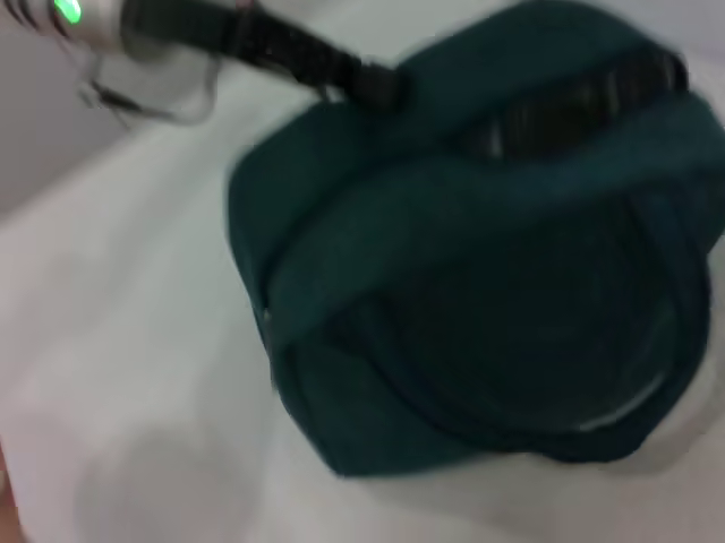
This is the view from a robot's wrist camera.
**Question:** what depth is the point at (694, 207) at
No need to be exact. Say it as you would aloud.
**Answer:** eleven inches

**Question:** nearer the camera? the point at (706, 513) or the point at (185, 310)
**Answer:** the point at (706, 513)

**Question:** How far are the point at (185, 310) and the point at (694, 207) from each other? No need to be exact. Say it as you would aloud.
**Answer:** fifteen inches

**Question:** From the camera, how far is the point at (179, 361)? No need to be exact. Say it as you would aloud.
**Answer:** twenty inches

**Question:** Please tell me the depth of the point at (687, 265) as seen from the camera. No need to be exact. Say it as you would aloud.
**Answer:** eleven inches

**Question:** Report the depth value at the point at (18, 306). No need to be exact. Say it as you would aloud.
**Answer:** twenty-four inches

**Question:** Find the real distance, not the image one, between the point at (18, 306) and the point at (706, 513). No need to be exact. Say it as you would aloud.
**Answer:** twenty-two inches

